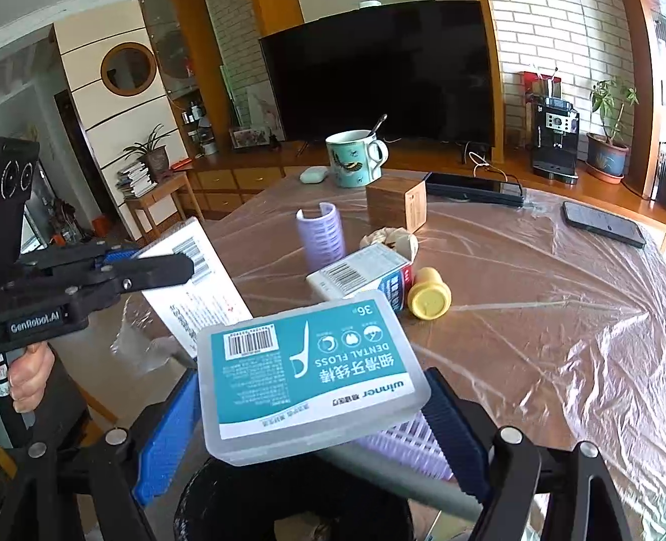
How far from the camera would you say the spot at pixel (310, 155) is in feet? 5.7 feet
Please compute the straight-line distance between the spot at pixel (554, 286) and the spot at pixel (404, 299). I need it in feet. 0.5 feet
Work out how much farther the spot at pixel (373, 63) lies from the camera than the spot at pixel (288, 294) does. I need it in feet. 3.1 feet
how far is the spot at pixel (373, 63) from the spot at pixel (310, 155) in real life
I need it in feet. 2.2 feet
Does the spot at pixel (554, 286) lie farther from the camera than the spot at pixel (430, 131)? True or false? false
